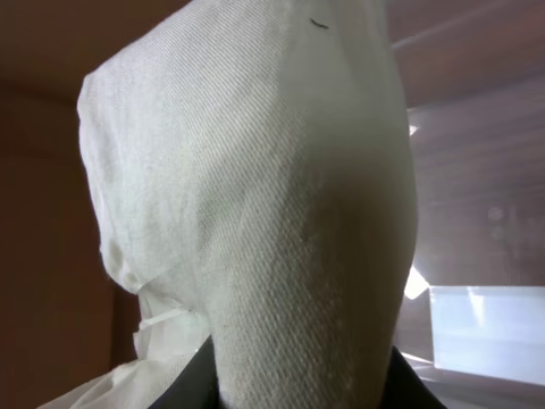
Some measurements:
The white garment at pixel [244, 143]: how do the jaws need to move on all three axes to get there? -> 1.3 cm to the left, 4.9 cm up and 0.7 cm forward from the fingertips.
